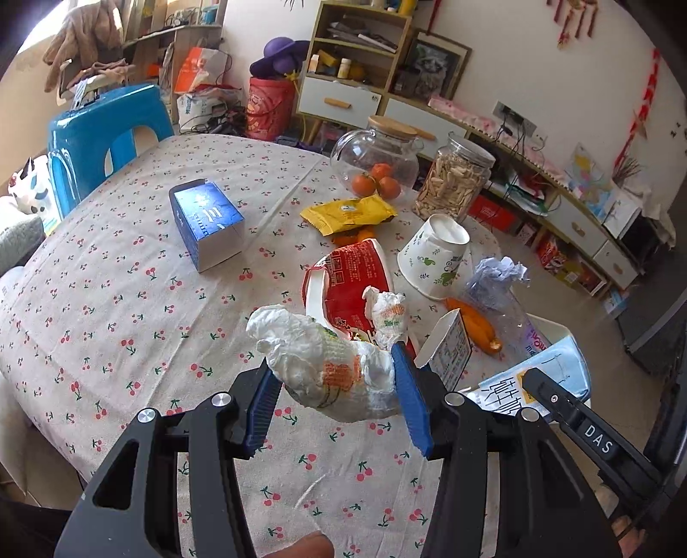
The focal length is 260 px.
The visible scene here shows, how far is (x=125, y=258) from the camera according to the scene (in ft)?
0.778

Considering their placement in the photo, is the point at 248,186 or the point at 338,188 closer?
the point at 248,186

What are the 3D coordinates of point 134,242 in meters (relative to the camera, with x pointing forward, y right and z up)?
(0.253, -0.253, 0.051)

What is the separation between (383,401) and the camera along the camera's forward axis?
0.328 ft

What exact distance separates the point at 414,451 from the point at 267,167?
455 millimetres

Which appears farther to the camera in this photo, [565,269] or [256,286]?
[565,269]

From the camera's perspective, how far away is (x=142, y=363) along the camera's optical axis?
177 mm

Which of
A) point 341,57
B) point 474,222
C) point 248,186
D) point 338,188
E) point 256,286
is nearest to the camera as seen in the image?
point 256,286

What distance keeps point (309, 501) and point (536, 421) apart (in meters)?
0.171

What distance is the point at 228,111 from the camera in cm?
120.6

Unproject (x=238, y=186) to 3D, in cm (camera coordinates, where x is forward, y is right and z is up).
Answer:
(36.4, -15.3, 15.0)

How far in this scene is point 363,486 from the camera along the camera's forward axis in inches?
6.41

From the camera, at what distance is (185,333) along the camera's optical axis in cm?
20.6

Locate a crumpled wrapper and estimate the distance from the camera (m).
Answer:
[326,365], 0.097 m

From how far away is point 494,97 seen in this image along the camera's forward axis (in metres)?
0.924

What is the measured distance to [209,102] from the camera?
3.807 ft

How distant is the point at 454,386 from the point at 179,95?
75.21 inches

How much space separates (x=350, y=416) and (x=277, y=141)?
1213 mm
